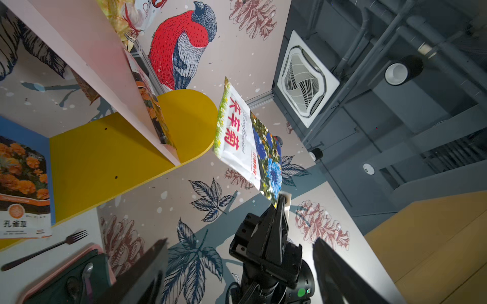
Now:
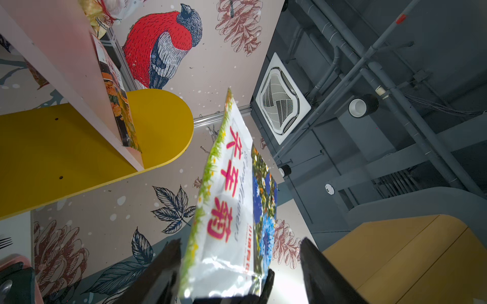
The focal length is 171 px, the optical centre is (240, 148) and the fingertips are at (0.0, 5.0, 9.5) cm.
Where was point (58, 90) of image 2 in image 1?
[108, 100]
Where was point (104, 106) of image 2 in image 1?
[142, 110]
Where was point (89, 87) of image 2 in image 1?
[129, 95]
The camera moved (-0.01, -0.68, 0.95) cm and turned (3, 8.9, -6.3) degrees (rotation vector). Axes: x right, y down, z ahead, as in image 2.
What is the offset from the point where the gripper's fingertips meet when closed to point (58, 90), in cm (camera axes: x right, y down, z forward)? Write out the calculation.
Match in image 1: (108, 100)
Lens distortion: small
Without the rotation = (108, 100) rotated by (-3, -8.9, 6.3) degrees = (69, 86)
Shift in x = 69 - 58 = 11 px
Pixels from centre = 69 - 240 = -171 px
Depth = (focal length * move right - pixels from centre * move ahead) / shift = (171 * (-0.01) - (-171) * 0.95) / 11 = (-1.71 - (-162.45)) / 11 = 160.74 / 11 = 14.6 cm
Right of the camera ≈ -15.5 cm
Down from the camera ≈ -4.6 cm
From the fingertips = (right, down, depth) - fingertips = (-15.5, -4.6, 14.6) - (0.0, 5.0, 9.5) = (-15.5, -9.6, 5.1) cm
Between the fingers? no
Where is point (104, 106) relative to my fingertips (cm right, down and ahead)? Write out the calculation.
Match in image 1: (142, 110)
Lens distortion: small
Without the rotation = (142, 110) rotated by (-3, -8.9, 6.3) degrees = (110, 103)
Shift in x = 110 - 104 = 6 px, too small to triangulate
Estimated depth ≈ 22.8 cm
Right of the camera ≈ -18.1 cm
Down from the camera ≈ -5.2 cm
From the fingertips = (right, down, depth) - fingertips = (-18.1, -5.2, 22.8) - (0.0, 5.0, 9.5) = (-18.1, -10.2, 13.3) cm
Between the fingers? no
